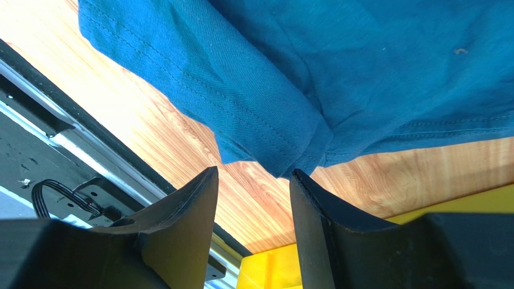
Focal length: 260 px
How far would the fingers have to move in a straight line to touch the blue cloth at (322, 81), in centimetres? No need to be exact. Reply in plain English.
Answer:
Around 7 cm, I'd say.
